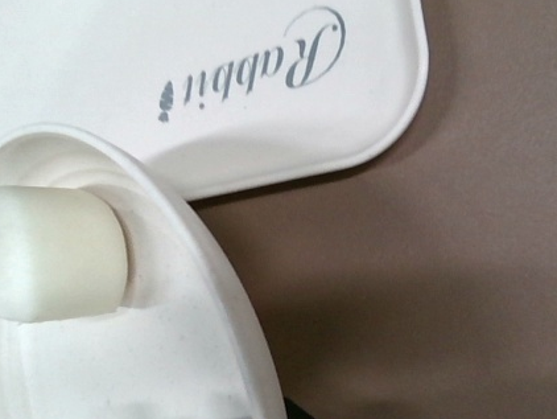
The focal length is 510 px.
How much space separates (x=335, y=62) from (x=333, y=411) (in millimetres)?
128

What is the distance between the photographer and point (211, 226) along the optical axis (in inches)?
8.31

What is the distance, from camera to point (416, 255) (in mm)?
174

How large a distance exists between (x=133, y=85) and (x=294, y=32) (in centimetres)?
7.5

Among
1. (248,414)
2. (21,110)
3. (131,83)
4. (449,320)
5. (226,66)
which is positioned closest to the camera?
(248,414)

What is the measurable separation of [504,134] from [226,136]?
0.102 metres

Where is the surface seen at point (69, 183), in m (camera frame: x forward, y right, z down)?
(0.186, -0.074, -0.009)

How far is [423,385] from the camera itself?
6.81 inches

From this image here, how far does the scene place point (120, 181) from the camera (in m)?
0.172

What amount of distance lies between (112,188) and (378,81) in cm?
9.7

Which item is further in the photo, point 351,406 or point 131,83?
point 131,83

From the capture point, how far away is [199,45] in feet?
0.683

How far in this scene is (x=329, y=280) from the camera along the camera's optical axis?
0.618 feet

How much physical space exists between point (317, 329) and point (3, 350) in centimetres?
12.6

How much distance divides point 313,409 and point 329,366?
0.060 ft

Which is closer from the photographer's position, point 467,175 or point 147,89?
point 467,175

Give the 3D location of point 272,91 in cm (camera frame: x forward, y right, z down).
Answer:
(19.3, -0.2, -4.4)

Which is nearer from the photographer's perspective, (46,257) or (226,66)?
(46,257)

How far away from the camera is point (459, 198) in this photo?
168 mm

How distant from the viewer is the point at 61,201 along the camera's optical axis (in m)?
0.167

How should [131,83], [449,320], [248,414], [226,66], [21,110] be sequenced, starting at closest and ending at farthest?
[248,414] → [449,320] → [226,66] → [131,83] → [21,110]

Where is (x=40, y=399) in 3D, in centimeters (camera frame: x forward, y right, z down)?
(20.3, -9.3, 7.4)

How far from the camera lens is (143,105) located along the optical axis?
220 millimetres
